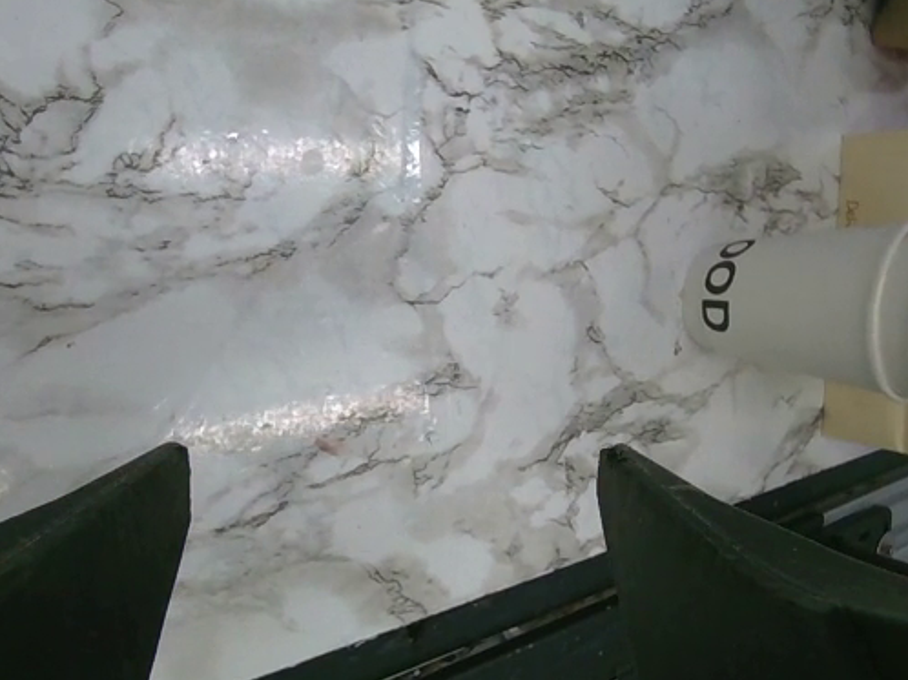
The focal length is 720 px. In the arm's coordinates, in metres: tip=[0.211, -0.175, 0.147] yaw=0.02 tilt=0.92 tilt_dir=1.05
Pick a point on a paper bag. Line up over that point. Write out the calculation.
Paper bag: pixel (899, 175)
Spot straight below the gripper: (200, 385)
Offset right in the image: about 0.421 m
Offset up in the image: about 0.101 m
Image right, in the arm's axes = (cos(yaw), sin(yaw)) = (cos(0.02), sin(0.02)) = (1.000, 0.020)
Image up, in the arm's axes = (-sin(yaw), cos(yaw)) = (-0.020, 1.000)
Move = offset right * image right + offset up * image up = 0.421 * (1.000, 0.020) + 0.101 * (-0.020, 1.000) = (0.419, 0.109) m
Target = tip + move = (0.211, -0.175) + (0.419, 0.109) = (0.630, -0.066) m
Length of the move = sqrt(0.419^2 + 0.109^2) = 0.433 m
Lined up before moving (within 0.02 m)? 0.433 >= 0.02, so no
